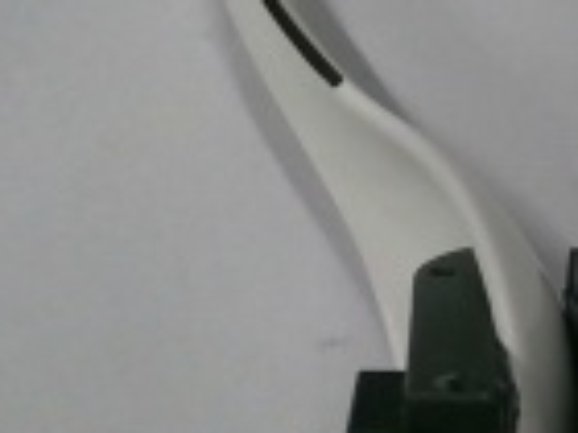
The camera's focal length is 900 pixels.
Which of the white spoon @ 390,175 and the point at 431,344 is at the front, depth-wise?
the point at 431,344
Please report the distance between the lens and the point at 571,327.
approx. 0.089 meters
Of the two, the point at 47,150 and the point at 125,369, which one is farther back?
the point at 47,150
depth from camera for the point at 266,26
approx. 0.146 meters
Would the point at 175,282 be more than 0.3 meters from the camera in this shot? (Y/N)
N
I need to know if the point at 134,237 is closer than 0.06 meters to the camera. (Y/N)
N
